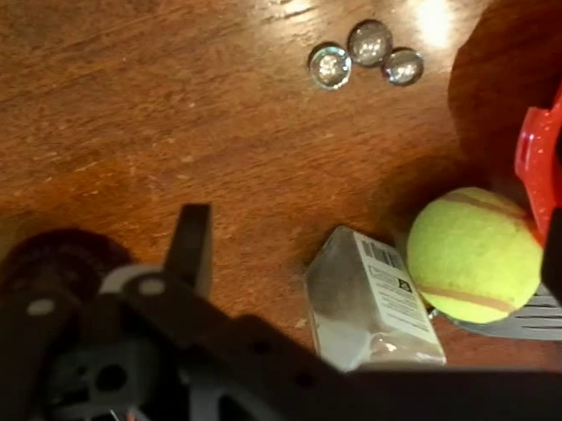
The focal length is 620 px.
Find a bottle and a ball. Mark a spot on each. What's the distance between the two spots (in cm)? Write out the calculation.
Bottle: at (376, 307), depth ≈ 27.4 cm
Ball: at (472, 250), depth ≈ 27.4 cm
Gap in the image plane ≈ 5.0 cm
Depth gap = 27.4 − 27.4 = 0.0 cm
Distance = √(gap in the image plane² + depth gap²) = √(5.0² + 0.0²) = 5.0 cm
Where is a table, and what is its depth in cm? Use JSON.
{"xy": [178, 135], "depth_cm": 29.8}
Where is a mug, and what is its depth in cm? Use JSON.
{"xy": [63, 257], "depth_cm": 29.4}
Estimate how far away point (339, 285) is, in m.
0.30
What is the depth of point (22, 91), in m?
0.28
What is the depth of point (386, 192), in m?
0.32
